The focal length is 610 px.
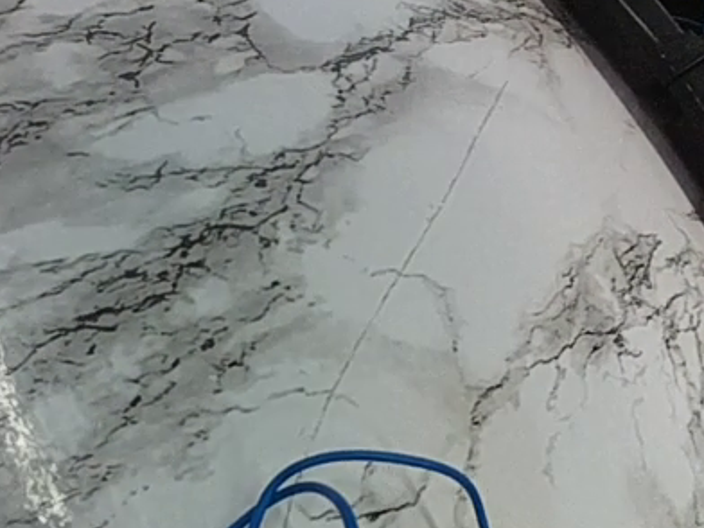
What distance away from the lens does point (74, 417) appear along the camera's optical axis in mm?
101

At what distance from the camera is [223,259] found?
131mm

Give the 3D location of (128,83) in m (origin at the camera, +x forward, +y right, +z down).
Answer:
(0.143, -0.056, -0.047)

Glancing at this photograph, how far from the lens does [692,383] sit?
7.63 inches

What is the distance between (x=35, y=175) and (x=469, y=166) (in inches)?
4.94

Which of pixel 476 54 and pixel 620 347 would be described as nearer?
pixel 620 347

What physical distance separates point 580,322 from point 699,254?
10.6cm

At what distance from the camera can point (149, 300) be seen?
4.67 inches

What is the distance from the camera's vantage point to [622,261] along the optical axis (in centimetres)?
20.4

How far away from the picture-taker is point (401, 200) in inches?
6.49

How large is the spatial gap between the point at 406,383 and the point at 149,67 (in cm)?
10.3

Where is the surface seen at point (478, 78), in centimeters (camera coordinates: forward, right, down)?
(21.5, 4.7, -6.9)

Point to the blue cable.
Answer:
(379, 455)

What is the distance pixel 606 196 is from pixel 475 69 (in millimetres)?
68

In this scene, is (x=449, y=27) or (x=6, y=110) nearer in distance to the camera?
(x=6, y=110)

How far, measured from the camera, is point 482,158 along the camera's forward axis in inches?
7.53

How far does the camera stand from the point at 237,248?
13.4 centimetres

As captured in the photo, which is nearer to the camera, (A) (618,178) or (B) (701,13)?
(A) (618,178)
